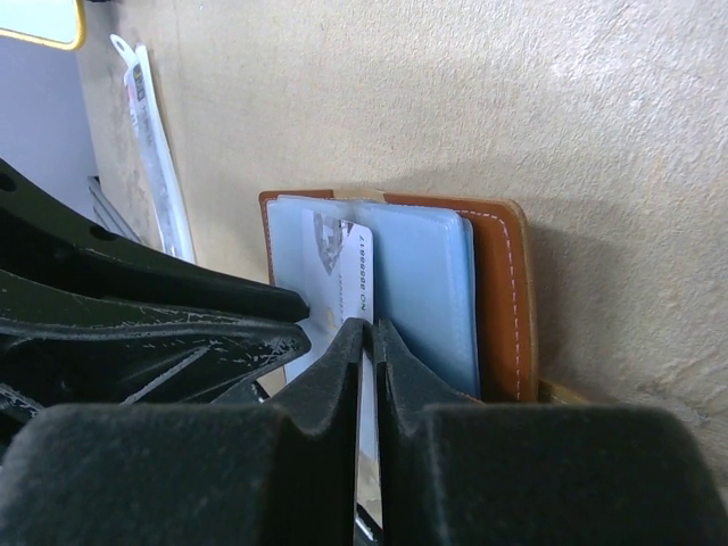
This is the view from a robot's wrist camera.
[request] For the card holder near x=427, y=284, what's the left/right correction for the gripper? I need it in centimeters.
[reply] right by 1.5cm
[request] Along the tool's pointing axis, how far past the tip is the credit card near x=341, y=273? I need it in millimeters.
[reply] 17mm
